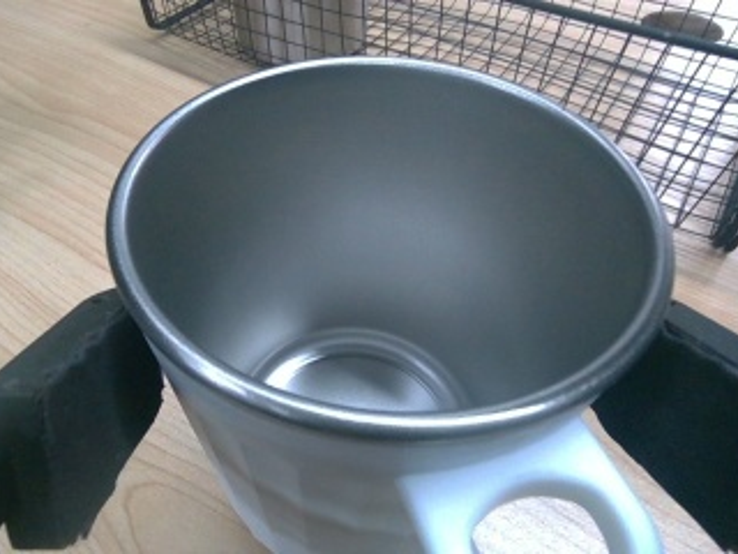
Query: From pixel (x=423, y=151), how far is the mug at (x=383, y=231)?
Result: 24 millimetres
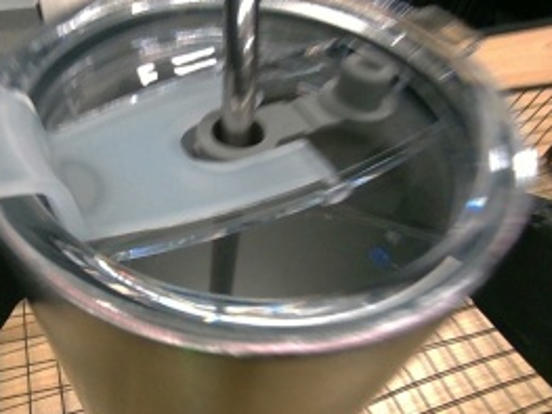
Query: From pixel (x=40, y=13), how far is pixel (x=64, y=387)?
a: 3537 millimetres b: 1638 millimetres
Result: b: 1638 millimetres
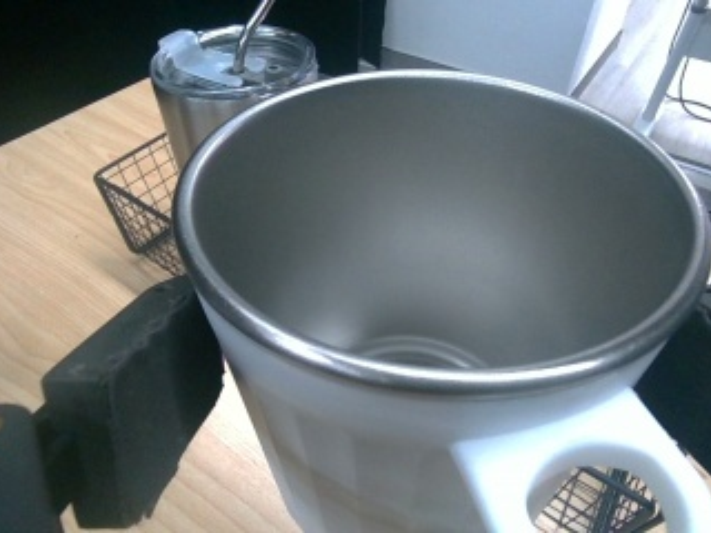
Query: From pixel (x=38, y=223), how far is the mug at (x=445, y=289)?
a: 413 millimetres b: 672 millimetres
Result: a: 413 millimetres
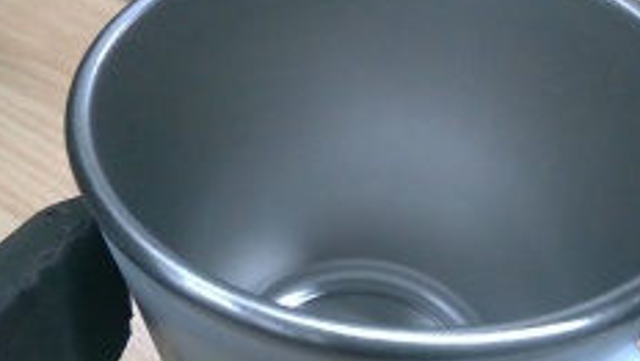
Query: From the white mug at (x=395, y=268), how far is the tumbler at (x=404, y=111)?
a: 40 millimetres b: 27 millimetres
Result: a: 40 millimetres
